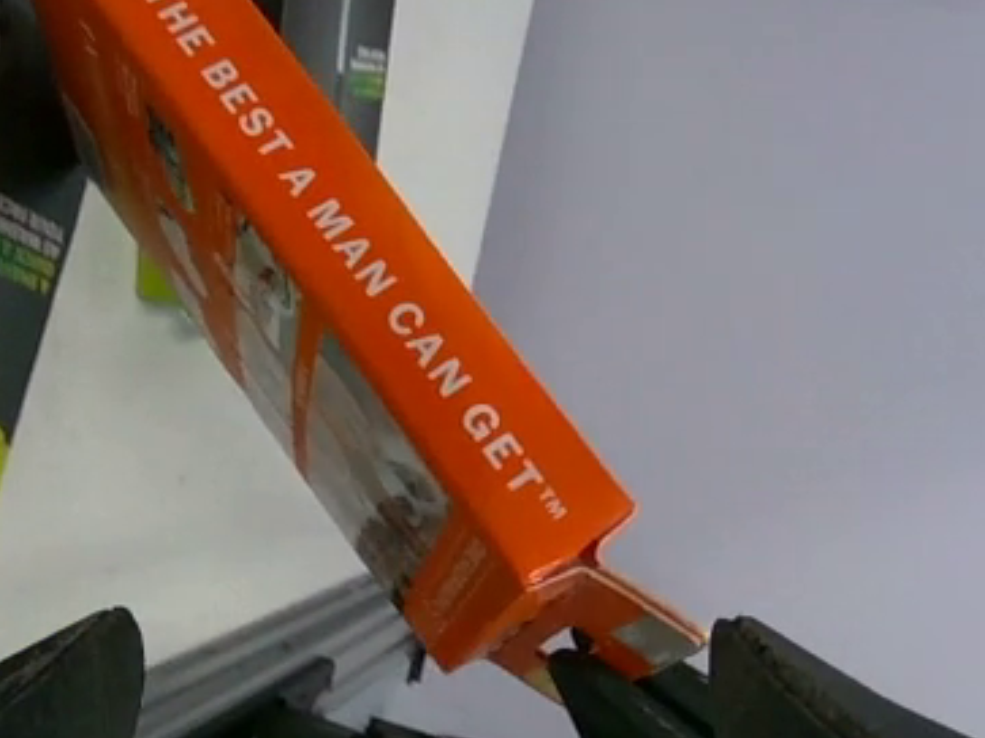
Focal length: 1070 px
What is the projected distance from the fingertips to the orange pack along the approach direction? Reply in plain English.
The along-axis distance from the fingertips to the orange pack works out to 3.7 centimeters.
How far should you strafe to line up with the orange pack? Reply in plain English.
For the fingers to line up with the orange pack, the hand should shift 0.2 centimeters right.
